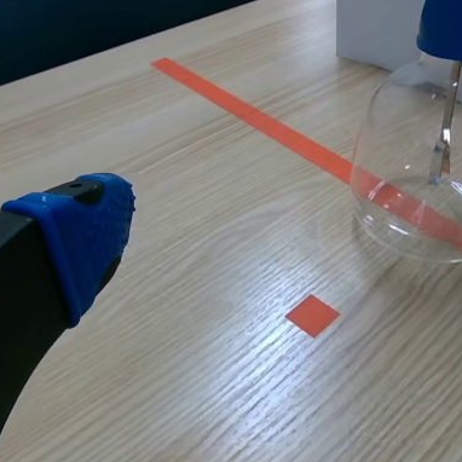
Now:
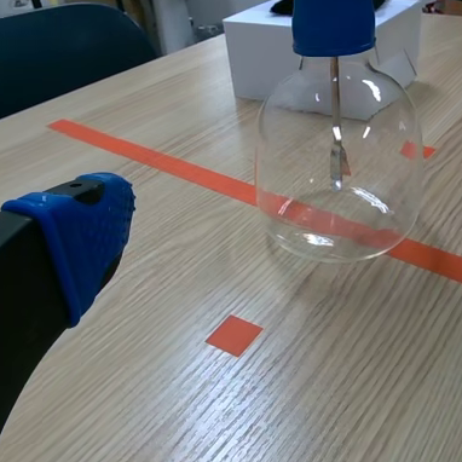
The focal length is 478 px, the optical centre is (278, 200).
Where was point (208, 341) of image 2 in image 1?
[288, 317]
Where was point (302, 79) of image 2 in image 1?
[420, 74]
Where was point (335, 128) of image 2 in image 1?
[445, 130]
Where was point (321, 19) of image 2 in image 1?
[454, 19]
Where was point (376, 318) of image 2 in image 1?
[452, 325]
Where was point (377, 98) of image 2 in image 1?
out of view
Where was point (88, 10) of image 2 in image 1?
out of view
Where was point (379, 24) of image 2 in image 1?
out of view
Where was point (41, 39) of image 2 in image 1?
out of view
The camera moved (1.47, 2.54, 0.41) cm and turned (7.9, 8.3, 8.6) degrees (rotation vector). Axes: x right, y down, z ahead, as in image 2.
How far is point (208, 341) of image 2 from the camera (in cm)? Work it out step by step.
Match in image 1: (288, 317)
Lens distortion: small
Without the rotation = (288, 317) rotated by (-7.9, -8.3, -8.6) degrees = (241, 393)
Shift in y = 393 - 341 = 52 px
Pixels from centre = 393 - 200 = 193 px
Depth = (focal length * move down - pixels from centre * move ahead) / shift = (478 * 2.54 - 193 * 0.41) / 52 = (1214.12 - 79.13) / 52 = 1134.99 / 52 = 21.8 cm
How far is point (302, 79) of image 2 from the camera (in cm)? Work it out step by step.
Match in image 1: (420, 74)
Lens distortion: small
Without the rotation = (420, 74) rotated by (-7.9, -8.3, -8.6) degrees = (330, 131)
Shift in y = 131 - 79 = 52 px
Pixels from centre = 131 - 200 = -69 px
Depth = (focal length * move down - pixels from centre * move ahead) / shift = (478 * 2.54 - (-69) * 0.41) / 52 = (1214.12 - (-28.29)) / 52 = 1242.41 / 52 = 23.9 cm
